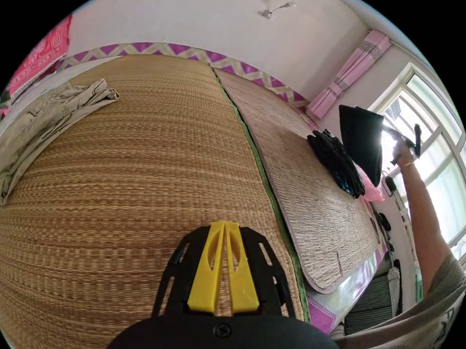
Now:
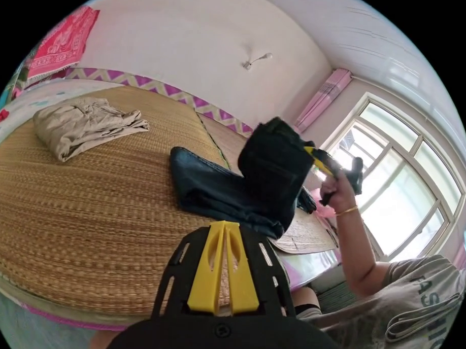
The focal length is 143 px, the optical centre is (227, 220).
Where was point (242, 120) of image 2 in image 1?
[271, 74]
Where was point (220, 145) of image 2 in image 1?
[238, 102]
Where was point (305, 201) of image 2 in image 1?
[354, 183]
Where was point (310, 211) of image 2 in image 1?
[357, 195]
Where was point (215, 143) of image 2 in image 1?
[231, 99]
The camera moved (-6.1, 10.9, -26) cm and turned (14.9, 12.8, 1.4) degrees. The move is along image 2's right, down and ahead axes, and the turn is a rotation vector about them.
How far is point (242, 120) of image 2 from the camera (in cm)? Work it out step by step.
Same point in image 1: (271, 74)
Lens distortion: too large to triangulate
Depth ~ 229.2 cm
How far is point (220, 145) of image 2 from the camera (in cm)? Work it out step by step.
Same point in image 1: (238, 102)
Lens distortion: too large to triangulate
Depth ~ 107.5 cm
